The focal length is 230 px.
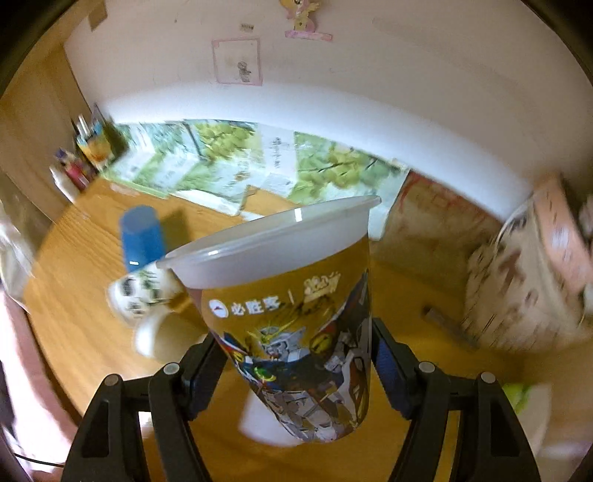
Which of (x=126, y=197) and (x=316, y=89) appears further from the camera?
(x=126, y=197)

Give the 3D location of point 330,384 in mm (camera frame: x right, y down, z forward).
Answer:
(11, 43, 72)

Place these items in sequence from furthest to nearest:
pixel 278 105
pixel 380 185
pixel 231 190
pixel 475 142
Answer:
pixel 231 190 → pixel 380 185 → pixel 278 105 → pixel 475 142

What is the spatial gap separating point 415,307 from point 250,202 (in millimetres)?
282

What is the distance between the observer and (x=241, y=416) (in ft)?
0.700

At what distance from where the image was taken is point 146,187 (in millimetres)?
372

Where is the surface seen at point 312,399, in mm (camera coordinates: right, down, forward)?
(5, 51, 74)

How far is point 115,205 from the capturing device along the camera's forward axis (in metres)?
0.358

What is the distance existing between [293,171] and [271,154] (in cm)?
4.5

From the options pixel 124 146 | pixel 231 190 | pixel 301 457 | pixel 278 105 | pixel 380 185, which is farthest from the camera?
pixel 124 146

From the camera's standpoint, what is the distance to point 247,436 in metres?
0.202

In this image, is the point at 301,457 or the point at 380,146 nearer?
the point at 301,457

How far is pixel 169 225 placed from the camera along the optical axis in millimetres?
328

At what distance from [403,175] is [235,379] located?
324 mm

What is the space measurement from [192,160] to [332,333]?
0.456 m

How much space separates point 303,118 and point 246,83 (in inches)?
3.53

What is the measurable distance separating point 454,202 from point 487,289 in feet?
0.416

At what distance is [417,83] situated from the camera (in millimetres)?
151

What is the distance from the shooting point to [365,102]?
197 mm

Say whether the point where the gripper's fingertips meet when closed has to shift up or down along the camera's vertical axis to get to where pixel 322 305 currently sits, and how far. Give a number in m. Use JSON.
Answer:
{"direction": "up", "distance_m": 0.025}

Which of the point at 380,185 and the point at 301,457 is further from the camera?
the point at 380,185

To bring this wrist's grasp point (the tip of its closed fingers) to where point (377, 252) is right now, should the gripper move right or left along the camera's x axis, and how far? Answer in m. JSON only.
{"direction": "right", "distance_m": 0.105}

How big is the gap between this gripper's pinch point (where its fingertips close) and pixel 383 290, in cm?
18.2

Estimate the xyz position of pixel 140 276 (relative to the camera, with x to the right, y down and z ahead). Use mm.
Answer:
(-192, 18, 228)

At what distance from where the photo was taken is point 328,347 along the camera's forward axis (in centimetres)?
6.6

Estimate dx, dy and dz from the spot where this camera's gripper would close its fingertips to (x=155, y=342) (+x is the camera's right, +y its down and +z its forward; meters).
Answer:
(-0.147, 0.045, 0.060)

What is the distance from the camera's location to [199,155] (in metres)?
0.377
